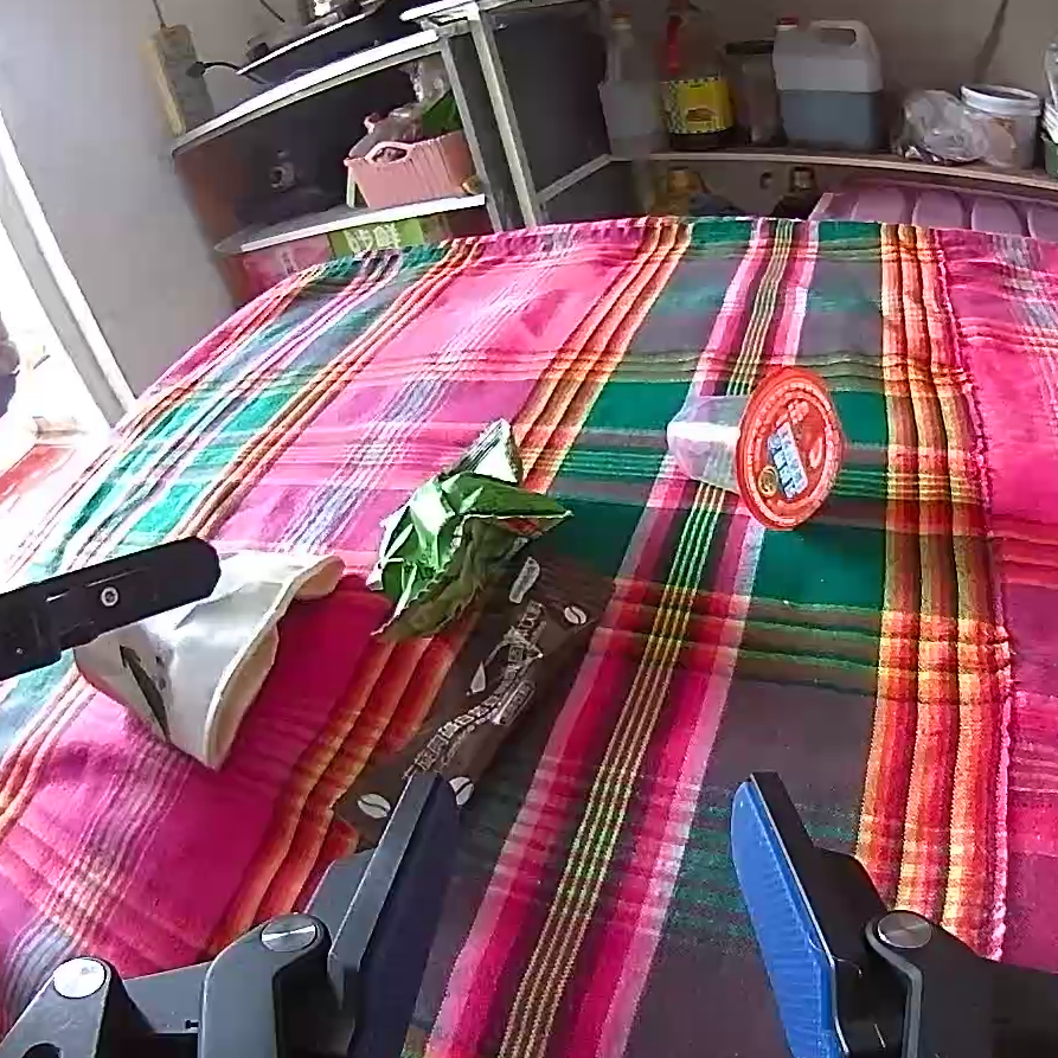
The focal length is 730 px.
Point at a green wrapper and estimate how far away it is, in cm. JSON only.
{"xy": [462, 538], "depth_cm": 19.7}
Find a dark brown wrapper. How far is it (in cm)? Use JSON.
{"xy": [498, 692], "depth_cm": 18.2}
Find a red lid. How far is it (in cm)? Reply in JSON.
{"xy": [760, 448], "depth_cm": 19.0}
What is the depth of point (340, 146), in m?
1.055
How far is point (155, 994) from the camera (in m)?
0.066
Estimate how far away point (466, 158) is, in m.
0.898
